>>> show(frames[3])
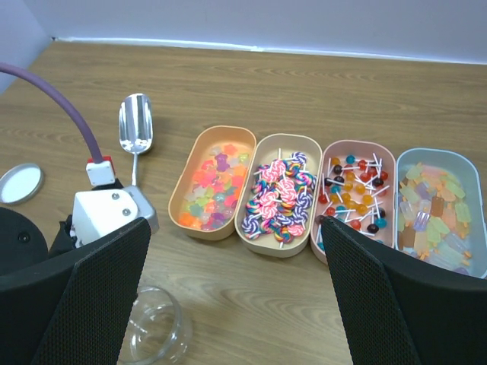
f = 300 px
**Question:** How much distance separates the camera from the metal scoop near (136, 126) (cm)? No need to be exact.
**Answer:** 53

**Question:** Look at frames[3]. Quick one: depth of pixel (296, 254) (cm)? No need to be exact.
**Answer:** 41

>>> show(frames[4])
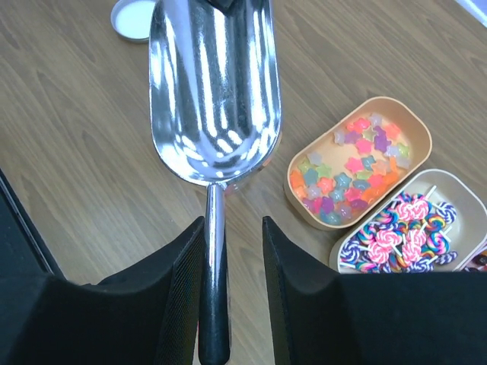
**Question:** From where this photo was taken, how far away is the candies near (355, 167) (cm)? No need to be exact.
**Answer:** 39

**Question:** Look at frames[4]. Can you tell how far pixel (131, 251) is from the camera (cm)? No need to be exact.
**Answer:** 36

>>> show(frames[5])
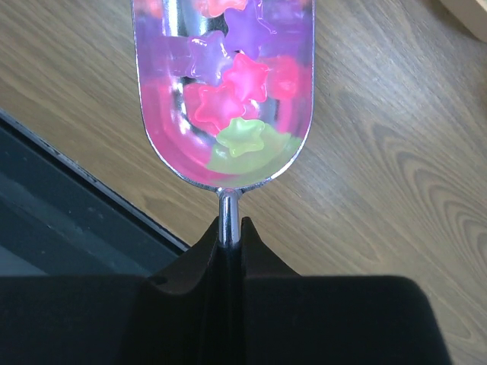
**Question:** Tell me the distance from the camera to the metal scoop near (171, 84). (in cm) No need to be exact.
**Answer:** 10

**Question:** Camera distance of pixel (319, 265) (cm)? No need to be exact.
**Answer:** 28

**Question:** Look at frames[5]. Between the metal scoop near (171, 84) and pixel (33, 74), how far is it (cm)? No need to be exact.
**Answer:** 18

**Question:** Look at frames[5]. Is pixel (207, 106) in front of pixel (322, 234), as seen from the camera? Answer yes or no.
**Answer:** Yes.

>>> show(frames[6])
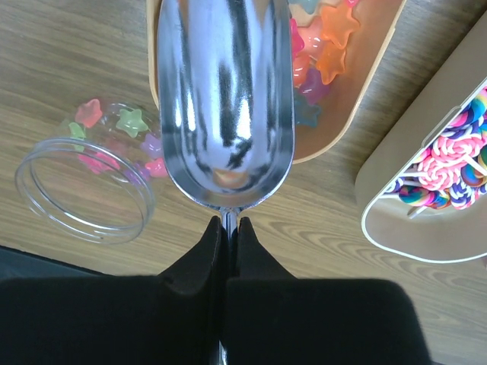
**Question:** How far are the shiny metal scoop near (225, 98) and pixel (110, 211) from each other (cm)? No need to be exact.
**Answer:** 24

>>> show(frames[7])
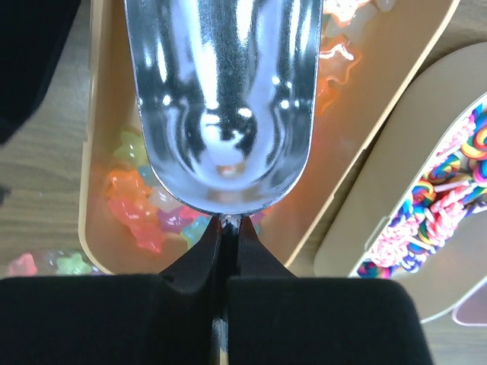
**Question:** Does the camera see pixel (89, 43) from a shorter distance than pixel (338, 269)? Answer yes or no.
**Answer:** Yes.

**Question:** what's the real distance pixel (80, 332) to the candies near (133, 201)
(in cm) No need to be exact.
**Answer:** 14

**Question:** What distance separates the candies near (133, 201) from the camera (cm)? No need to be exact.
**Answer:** 16

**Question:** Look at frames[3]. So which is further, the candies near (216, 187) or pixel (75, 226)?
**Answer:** candies near (216, 187)

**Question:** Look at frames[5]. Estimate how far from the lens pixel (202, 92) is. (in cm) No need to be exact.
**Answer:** 10

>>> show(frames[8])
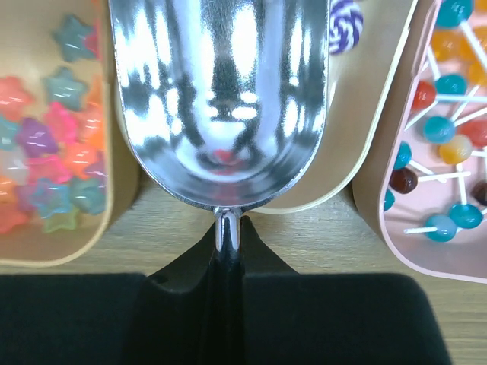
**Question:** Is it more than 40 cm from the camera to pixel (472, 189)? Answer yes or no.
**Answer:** No.

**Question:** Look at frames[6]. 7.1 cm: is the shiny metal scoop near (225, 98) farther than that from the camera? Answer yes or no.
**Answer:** Yes.

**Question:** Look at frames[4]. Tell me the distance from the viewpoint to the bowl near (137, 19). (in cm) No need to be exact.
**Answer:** 45

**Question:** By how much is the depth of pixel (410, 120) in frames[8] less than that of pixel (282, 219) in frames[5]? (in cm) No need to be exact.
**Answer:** 11

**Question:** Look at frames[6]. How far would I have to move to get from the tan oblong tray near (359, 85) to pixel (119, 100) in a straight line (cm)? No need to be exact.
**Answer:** 16

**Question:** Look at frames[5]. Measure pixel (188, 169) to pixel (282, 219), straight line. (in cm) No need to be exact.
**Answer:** 17

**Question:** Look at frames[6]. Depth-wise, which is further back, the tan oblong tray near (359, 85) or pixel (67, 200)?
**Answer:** pixel (67, 200)

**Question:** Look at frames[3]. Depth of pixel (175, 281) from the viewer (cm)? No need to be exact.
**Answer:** 42

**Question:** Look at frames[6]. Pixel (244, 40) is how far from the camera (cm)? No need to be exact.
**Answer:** 9

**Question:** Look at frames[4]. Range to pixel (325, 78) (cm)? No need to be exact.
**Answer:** 43

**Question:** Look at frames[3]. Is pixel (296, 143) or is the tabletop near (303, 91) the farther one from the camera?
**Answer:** tabletop near (303, 91)

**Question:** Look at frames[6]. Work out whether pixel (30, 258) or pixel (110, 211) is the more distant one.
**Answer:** pixel (30, 258)

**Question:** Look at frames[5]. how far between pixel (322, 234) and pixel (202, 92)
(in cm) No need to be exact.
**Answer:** 20

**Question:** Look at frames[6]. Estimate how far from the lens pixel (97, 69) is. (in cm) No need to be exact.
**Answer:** 19

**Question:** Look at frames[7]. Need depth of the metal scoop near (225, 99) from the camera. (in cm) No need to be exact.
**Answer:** 9

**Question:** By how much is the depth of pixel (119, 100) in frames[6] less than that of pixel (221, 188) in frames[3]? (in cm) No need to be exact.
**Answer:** 27

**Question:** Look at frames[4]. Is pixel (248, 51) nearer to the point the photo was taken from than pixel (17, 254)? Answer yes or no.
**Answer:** Yes.

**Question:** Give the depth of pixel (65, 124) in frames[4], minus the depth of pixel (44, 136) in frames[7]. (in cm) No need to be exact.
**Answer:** 26

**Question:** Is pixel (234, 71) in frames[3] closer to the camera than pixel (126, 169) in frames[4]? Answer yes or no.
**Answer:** No.

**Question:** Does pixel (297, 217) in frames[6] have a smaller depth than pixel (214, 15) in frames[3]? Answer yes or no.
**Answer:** Yes.

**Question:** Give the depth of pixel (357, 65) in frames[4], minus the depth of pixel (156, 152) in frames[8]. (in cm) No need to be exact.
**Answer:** 34

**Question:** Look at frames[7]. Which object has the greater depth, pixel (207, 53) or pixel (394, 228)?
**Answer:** pixel (394, 228)

